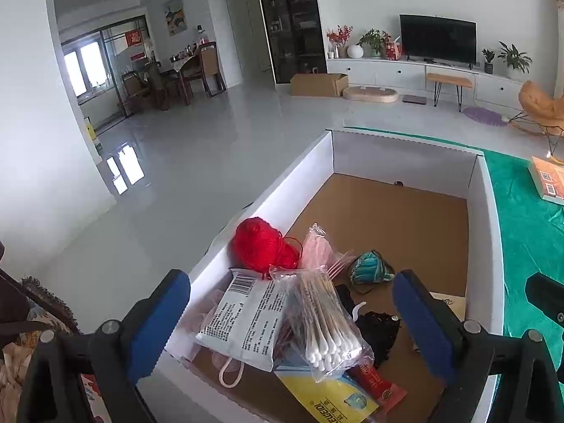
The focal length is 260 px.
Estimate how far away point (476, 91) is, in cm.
200.1
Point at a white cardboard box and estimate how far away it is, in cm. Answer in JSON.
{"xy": [483, 230], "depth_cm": 27.2}
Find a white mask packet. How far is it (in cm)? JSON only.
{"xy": [247, 314], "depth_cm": 25.0}
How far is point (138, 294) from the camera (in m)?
1.056
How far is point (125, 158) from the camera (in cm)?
239.6
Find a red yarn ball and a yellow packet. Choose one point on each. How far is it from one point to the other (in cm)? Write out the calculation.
Red yarn ball: at (262, 247), depth ≈ 29.0 cm
Yellow packet: at (331, 402), depth ≈ 17.3 cm
Gap across the image ≈ 14.0 cm
Depth gap = 29.0 − 17.3 = 11.7 cm
Straight-line distance = √(gap across the image² + depth gap²) = √(14.0² + 11.7²) = 18.2 cm
